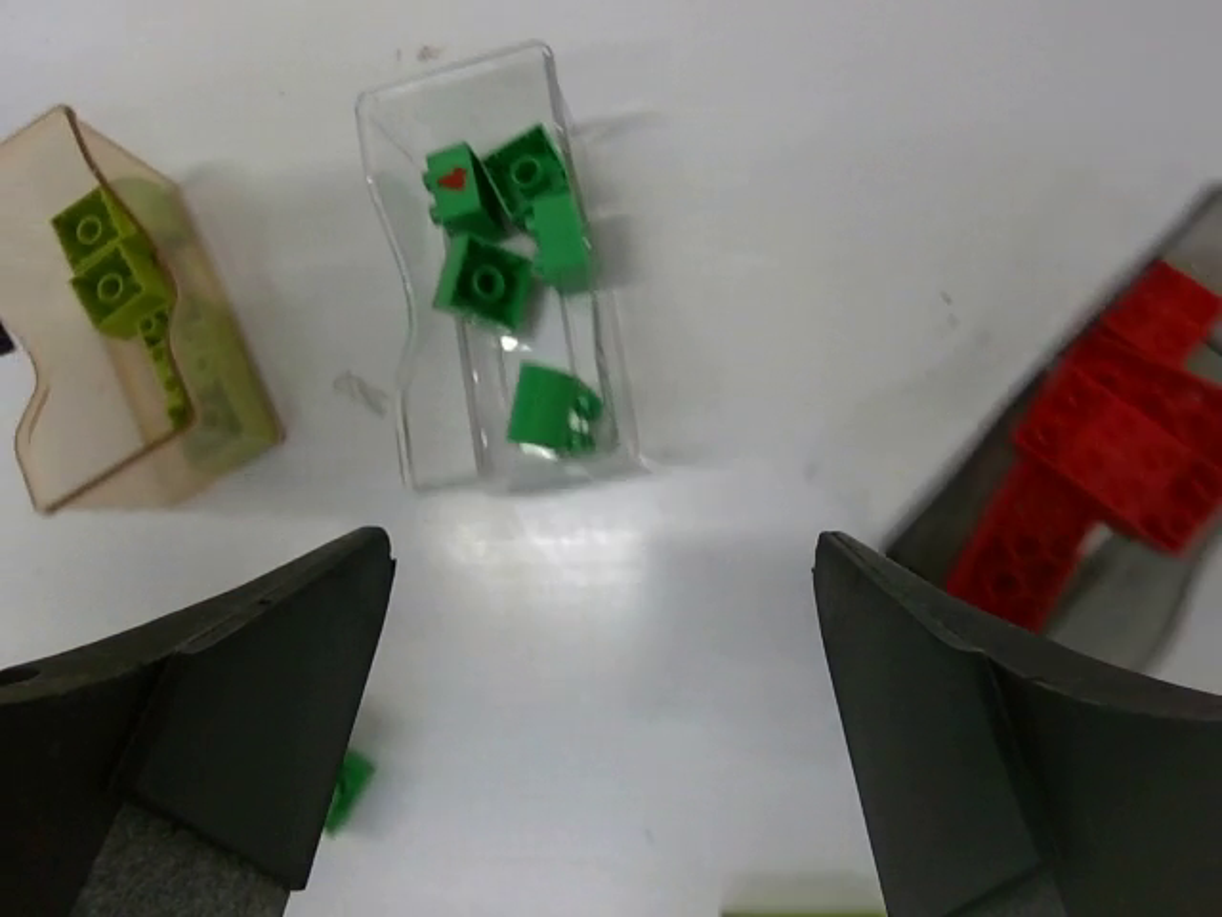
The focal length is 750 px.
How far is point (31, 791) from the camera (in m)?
0.062
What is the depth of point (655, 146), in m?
0.335
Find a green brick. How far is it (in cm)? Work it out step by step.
Pixel: (485, 285)
Edges: (444, 268), (529, 296)
Size in the image = sqrt((529 - 444)^2 + (296 - 268)^2) = 89 px
True size ≈ 3.7 cm
Depth = focal length * true size / size in the image = 750 * 3.7 / 89 = 31.2 cm
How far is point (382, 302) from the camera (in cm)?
35.0
